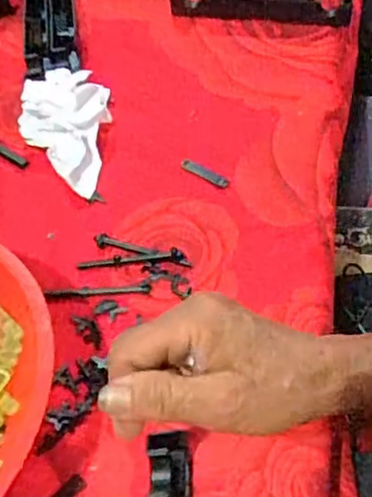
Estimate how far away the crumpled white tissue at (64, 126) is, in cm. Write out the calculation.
Edges: (86, 70), (86, 200)
True size ≈ 11.3 cm
Apparent size = 200 − 70 = 130 px
Focal length ≈ 640 px
Distance from the camera = focal length × true size / apparent size = 640 × 11.3 / 130 = 55.6 cm
